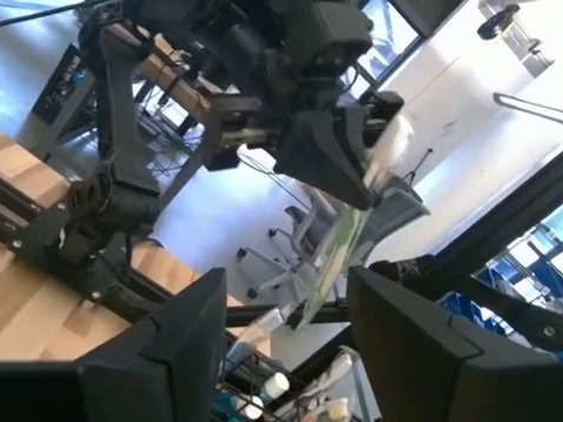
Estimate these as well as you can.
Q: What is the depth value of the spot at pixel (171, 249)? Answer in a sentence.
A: The camera is 2.140 meters from the spot at pixel (171, 249).
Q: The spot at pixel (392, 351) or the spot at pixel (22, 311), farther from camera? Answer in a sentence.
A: My answer is the spot at pixel (22, 311).
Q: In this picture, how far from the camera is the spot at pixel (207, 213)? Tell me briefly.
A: 2.766 meters.
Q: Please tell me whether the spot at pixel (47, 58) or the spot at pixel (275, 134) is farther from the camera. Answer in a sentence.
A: The spot at pixel (47, 58) is the farther one.
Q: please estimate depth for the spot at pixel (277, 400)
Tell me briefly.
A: 0.468 meters.
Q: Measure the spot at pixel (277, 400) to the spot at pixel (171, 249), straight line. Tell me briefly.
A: Just about 1.785 meters.
